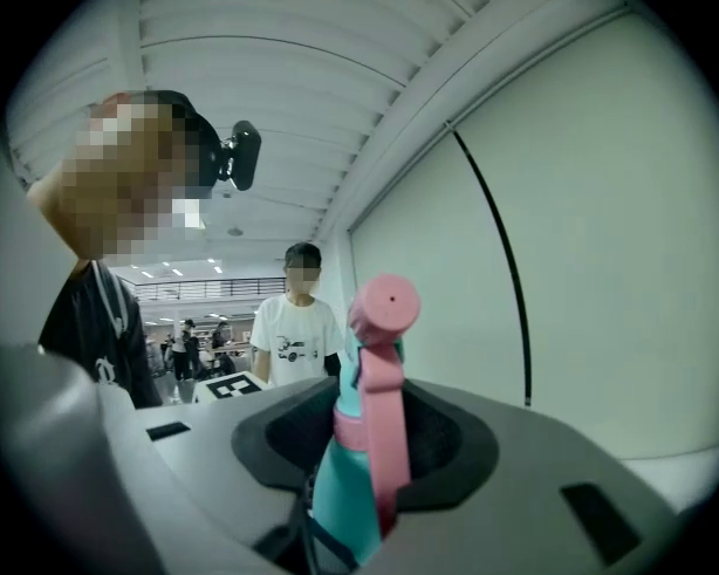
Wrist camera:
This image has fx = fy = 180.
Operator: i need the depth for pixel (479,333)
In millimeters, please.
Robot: 938 millimeters
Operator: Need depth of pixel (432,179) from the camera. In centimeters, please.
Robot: 117.8 centimeters
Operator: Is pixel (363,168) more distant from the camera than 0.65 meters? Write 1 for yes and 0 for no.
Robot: 1
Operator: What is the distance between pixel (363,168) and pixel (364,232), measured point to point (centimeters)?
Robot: 75.6 centimeters
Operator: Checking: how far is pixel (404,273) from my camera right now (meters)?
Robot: 1.534 meters
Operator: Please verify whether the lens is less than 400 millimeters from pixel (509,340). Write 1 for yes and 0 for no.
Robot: 0
